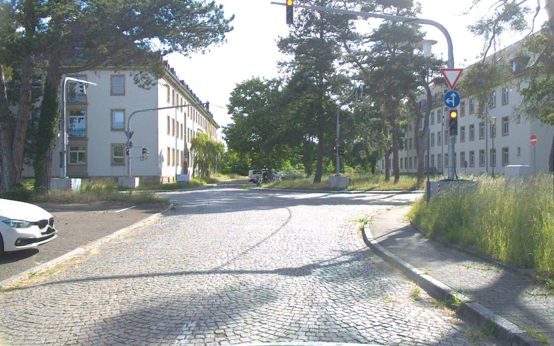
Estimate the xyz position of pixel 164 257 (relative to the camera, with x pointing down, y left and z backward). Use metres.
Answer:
(1.52, 2.14, -8.53)

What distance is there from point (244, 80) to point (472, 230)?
54218 mm

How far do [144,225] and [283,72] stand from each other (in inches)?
1316

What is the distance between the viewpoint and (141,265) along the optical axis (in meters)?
7.80

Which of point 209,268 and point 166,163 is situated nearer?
point 209,268

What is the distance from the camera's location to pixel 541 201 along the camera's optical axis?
7.41m

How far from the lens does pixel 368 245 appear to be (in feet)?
33.1

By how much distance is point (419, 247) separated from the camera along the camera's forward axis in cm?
910

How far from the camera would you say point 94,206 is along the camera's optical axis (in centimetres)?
1916

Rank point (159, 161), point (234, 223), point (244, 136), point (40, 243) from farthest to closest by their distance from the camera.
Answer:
point (244, 136) > point (159, 161) > point (234, 223) > point (40, 243)

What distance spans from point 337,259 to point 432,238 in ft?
9.37

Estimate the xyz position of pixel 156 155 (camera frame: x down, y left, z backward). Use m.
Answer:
(-1.50, 13.10, -48.87)

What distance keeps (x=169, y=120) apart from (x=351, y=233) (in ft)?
150

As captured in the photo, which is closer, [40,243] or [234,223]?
[40,243]

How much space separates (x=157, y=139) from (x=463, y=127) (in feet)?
142

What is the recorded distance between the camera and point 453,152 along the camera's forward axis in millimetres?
71116

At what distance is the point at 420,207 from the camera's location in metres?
14.3

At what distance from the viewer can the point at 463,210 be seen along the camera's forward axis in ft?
34.7

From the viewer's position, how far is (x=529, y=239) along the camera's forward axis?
7.35 meters

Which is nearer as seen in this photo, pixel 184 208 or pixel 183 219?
pixel 183 219

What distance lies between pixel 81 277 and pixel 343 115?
3557 cm

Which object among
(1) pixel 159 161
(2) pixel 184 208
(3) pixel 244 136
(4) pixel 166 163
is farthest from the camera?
(3) pixel 244 136

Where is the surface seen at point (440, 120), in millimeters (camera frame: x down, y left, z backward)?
(-7733, -25917, -76177)
